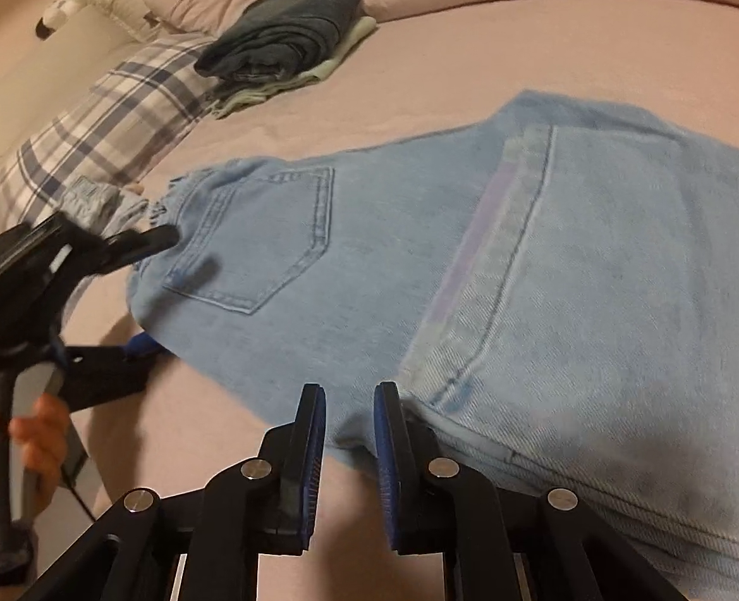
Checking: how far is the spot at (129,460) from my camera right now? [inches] 7.1 in
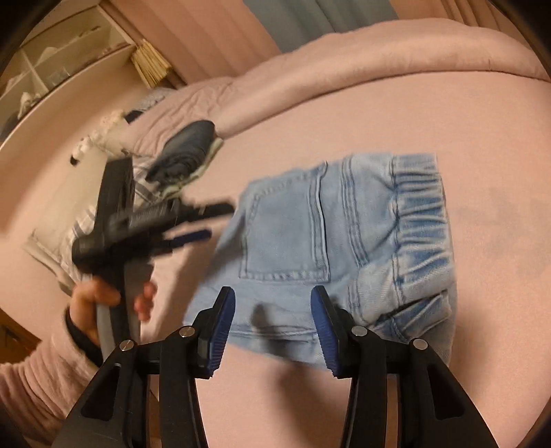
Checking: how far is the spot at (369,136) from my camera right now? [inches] 11.5 in
